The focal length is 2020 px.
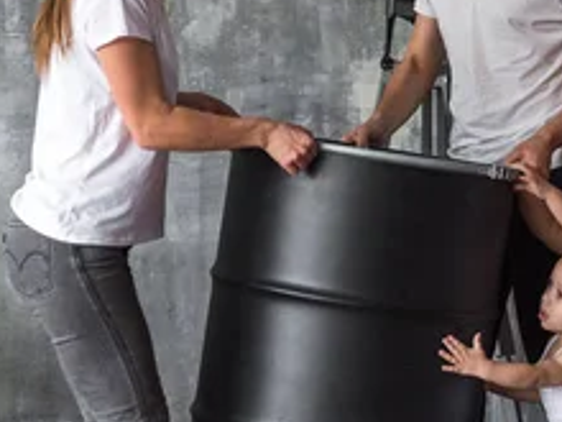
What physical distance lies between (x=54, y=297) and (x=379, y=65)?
75.8 inches

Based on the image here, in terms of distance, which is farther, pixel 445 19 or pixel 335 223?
pixel 445 19

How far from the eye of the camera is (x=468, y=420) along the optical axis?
3.66 m

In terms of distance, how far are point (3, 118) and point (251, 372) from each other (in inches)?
64.7

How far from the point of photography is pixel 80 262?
139 inches

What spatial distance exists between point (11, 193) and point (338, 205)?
170 centimetres

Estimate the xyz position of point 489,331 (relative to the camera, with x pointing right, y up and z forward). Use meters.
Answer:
(0.38, -0.22, 3.65)

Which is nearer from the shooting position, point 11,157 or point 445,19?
point 445,19

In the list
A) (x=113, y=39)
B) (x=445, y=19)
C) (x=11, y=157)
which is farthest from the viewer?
(x=11, y=157)

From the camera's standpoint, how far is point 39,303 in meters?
3.58

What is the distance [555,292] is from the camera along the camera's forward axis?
3.80m

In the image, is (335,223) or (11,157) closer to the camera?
(335,223)

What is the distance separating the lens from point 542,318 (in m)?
3.86

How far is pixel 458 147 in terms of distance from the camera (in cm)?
413

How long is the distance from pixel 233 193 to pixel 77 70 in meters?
0.37

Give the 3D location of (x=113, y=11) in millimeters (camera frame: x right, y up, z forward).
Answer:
(-283, 338, 3462)

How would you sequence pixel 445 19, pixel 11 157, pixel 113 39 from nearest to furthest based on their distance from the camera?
pixel 113 39
pixel 445 19
pixel 11 157

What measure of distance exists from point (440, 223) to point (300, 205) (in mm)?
248

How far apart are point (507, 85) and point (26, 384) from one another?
1629mm

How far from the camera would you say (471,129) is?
13.4 ft

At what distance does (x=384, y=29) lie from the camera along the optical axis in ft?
17.4

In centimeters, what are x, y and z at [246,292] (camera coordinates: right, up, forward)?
(-6, -15, 361)

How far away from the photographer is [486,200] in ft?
11.8
